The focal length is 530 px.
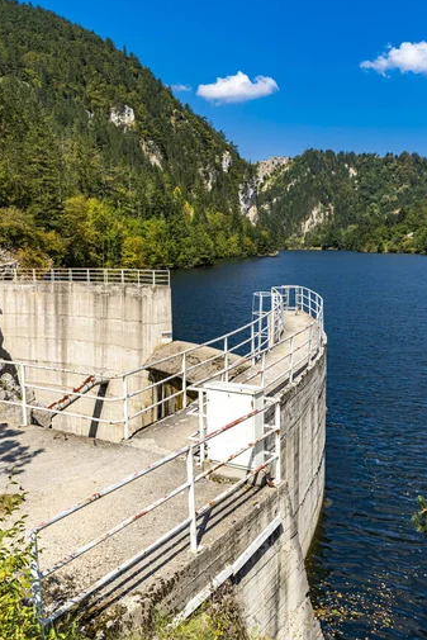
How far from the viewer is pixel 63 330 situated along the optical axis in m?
27.0

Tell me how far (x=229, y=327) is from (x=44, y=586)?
36.8 m

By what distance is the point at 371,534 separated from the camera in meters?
14.5

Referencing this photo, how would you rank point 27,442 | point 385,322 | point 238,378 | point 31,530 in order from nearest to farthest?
1. point 31,530
2. point 27,442
3. point 238,378
4. point 385,322

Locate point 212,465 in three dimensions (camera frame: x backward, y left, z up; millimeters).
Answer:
(-8193, 21, -2275)

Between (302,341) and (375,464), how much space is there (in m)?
5.43

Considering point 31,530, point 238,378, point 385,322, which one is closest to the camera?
point 31,530

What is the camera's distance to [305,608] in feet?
30.1

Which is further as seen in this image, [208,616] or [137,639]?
[208,616]

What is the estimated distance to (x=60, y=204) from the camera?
160 ft

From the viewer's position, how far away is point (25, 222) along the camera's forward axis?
4128cm

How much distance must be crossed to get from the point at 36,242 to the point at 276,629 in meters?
38.8

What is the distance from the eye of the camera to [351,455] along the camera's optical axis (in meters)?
19.2

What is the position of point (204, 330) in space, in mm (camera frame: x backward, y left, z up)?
(-41837, 713, -815)

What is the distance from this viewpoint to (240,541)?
270 inches

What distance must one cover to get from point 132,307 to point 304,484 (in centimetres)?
1419

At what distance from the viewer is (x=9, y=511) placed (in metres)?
4.28

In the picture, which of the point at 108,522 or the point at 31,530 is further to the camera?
the point at 108,522

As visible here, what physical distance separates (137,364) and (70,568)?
716 inches

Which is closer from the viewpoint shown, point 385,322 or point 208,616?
point 208,616

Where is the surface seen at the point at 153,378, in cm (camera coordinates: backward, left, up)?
(-2116, 241, -236)

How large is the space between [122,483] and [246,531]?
261cm

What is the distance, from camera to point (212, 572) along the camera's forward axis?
20.6 feet
